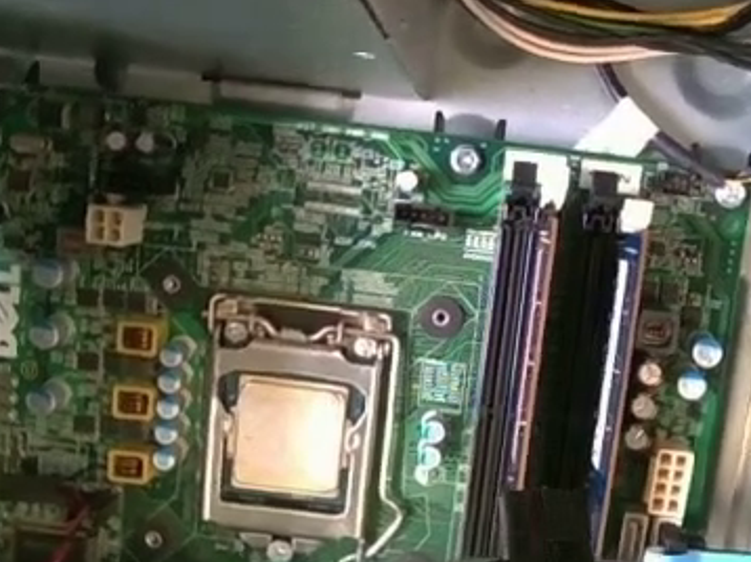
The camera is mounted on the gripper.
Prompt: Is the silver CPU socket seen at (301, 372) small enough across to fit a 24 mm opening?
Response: no

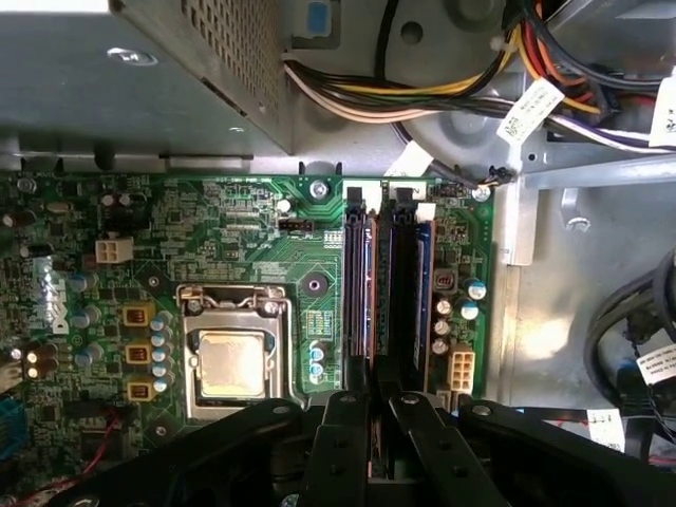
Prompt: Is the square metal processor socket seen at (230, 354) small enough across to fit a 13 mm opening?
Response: no

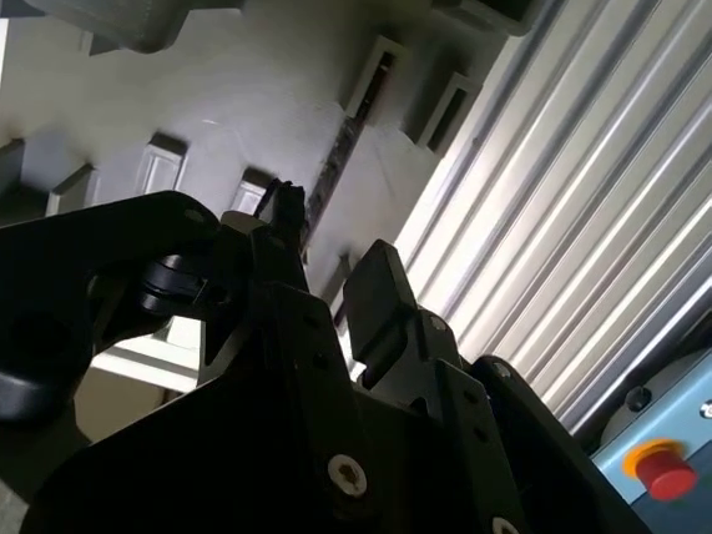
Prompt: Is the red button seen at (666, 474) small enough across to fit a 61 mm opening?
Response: yes

